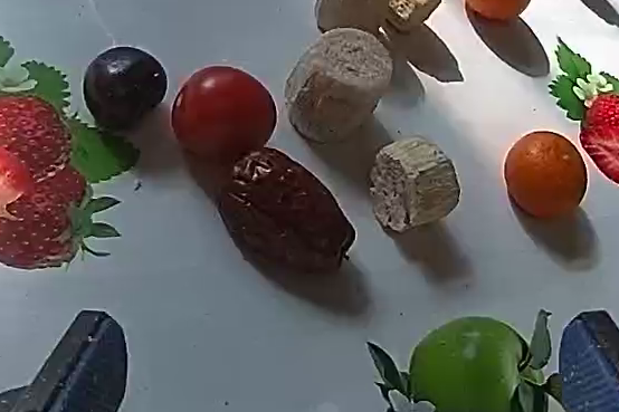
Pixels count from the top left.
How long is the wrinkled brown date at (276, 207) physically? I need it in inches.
1.6 in

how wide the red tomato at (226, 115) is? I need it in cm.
3.1 cm

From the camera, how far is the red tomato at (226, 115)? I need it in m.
0.204 m

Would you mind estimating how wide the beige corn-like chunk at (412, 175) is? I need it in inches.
1.2 in

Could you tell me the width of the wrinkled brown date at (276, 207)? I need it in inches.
1.1 in

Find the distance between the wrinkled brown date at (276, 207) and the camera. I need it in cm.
19.5 cm

